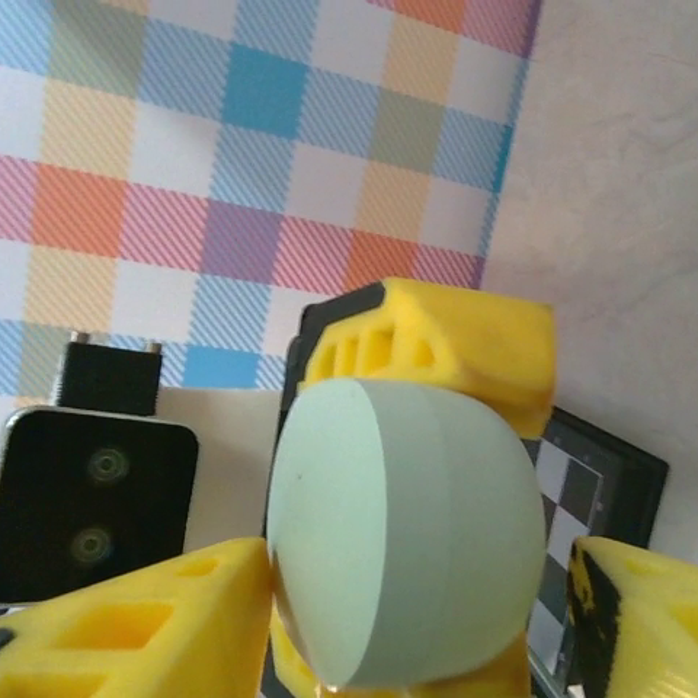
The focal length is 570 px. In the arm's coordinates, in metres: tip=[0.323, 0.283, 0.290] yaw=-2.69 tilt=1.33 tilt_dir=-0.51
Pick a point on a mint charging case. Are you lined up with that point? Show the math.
Mint charging case: at (403, 531)
Spot straight below the gripper: (419, 566)
Offset right in the image: about 0.028 m (measured in the arm's xy plane; from this camera angle, the point appears left of the landing spot)
Offset up in the image: about 0.000 m
Image right, in the arm's axes = (cos(yaw), sin(yaw)) = (cos(-2.69), sin(-2.69)) = (-0.900, -0.436)
Image up, in the arm's axes = (-sin(yaw), cos(yaw)) = (0.436, -0.900)
Move = offset right * image right + offset up * image up = 0.028 * (-0.900, -0.436) + 0.000 * (0.436, -0.900) = (-0.025, -0.012) m
Target = tip + move = (0.323, 0.283) + (-0.025, -0.012) = (0.298, 0.271) m
Distance to move = sqrt((-0.025)^2 + (-0.012)^2) = 0.028 m
Lined up (within 0.02 m)? 0.028 >= 0.02, so no
